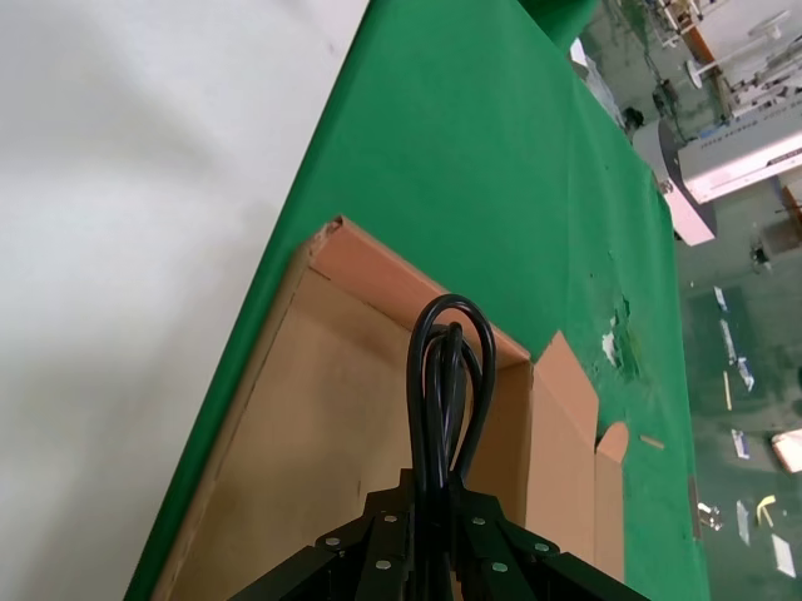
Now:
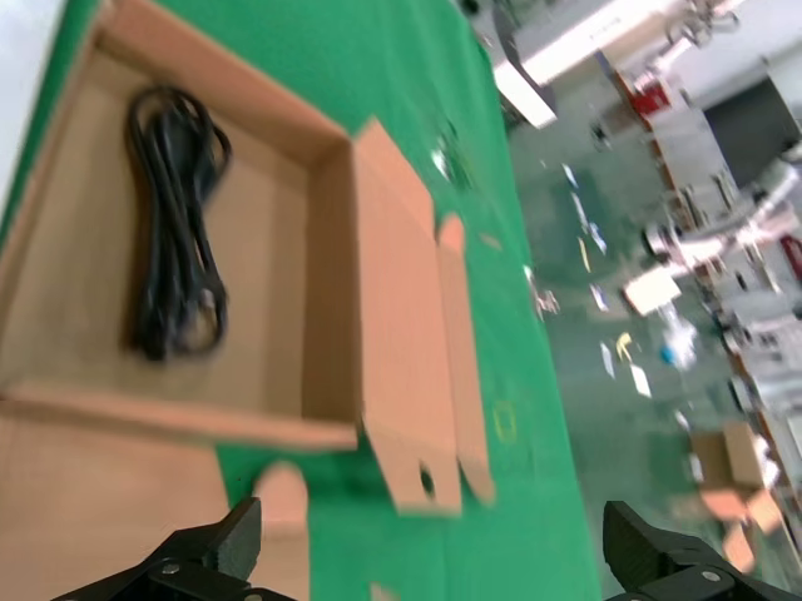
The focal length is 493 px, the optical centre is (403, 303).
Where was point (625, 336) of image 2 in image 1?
[769, 497]
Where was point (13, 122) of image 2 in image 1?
[215, 367]
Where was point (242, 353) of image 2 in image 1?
out of view
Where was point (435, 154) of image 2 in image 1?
[605, 339]
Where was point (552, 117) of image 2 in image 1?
[710, 238]
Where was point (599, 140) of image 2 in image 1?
[758, 262]
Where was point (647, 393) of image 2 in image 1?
[790, 572]
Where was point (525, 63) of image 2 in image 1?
[689, 182]
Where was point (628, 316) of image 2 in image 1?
[773, 469]
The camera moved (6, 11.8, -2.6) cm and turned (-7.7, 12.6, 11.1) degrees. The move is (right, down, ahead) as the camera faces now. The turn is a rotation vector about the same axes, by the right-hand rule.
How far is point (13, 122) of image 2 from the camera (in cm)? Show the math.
Same point in image 1: (215, 367)
Lens distortion: small
Corrected for the turn = (215, 367) rotated by (7.7, -12.6, -11.1) degrees = (93, 354)
Disparity in y = 354 - 122 = 232 px
Pixels from centre = 354 - 303 = 51 px
Depth = (focal length * move down - pixels from centre * move ahead) / disparity = (493 * 11.8 - 51 * (-2.6)) / 232 = (5817.4 - (-132.6)) / 232 = 5950 / 232 = 25.6 cm
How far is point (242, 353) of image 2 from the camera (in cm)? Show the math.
Same point in image 1: out of view, so can't triangulate
Depth by eye ~ 31.6 cm
